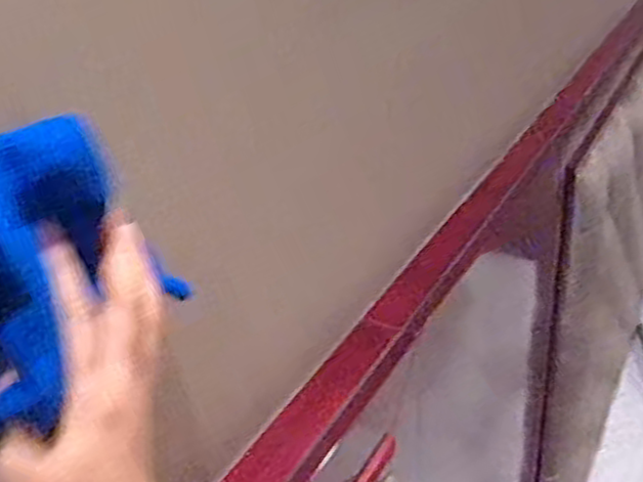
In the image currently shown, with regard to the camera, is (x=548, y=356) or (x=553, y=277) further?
(x=548, y=356)

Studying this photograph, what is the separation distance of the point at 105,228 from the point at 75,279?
29 millimetres

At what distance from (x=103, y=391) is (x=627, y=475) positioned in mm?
1518

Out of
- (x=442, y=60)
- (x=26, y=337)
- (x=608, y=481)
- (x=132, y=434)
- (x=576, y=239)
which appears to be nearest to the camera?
(x=26, y=337)

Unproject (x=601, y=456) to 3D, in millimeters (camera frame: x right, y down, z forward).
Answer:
(569, 440, 1600)

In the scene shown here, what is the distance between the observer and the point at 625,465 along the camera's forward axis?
1611mm

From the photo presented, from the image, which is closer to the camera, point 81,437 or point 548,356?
point 81,437

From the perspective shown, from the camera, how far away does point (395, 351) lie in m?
0.60

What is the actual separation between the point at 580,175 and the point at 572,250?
0.12 meters

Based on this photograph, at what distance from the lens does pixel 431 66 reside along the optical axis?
103.9 centimetres

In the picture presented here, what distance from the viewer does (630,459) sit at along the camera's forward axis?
1.63 metres

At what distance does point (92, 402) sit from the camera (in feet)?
1.01

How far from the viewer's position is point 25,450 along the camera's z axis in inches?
11.32

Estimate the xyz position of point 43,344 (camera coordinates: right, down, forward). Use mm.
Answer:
(-109, 41, 295)

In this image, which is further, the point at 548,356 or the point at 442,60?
the point at 548,356

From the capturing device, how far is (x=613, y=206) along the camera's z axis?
1.25m

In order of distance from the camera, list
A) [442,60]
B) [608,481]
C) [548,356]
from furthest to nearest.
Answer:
1. [608,481]
2. [548,356]
3. [442,60]

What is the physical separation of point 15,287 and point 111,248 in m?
0.05

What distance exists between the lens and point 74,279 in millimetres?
312

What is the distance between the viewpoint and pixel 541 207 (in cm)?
112.9

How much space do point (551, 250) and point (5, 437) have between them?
1.02 metres

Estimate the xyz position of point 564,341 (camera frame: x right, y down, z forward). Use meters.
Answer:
(0.421, 0.174, 1.359)

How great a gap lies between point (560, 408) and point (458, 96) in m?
0.70
